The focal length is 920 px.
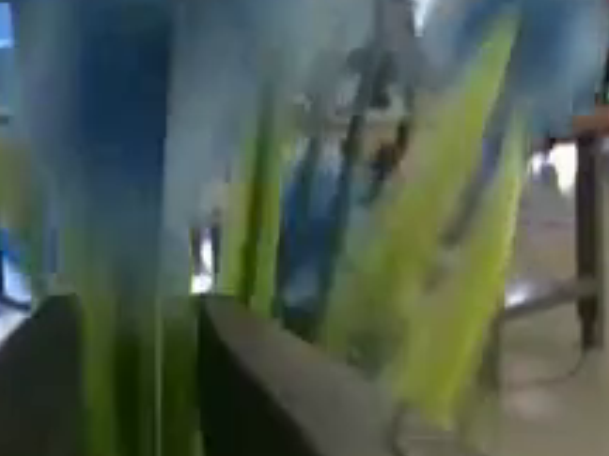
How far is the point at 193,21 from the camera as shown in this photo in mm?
100

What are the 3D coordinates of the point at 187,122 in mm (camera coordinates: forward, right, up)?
(101, -13, 12)

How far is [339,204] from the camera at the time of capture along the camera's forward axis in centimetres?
11.4

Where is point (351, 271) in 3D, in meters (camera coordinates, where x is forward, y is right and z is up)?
(0.116, 0.005, -0.005)

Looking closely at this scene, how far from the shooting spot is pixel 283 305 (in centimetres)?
11.1

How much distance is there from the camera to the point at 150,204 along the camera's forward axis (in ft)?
0.328

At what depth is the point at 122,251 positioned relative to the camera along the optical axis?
99 millimetres

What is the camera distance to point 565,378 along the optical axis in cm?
307.6

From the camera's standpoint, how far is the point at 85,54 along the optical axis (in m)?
0.098

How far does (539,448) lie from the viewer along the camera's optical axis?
2.608m

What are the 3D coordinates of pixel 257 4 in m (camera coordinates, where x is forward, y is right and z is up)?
(0.103, -0.005, 0.025)

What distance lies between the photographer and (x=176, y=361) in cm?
10.0
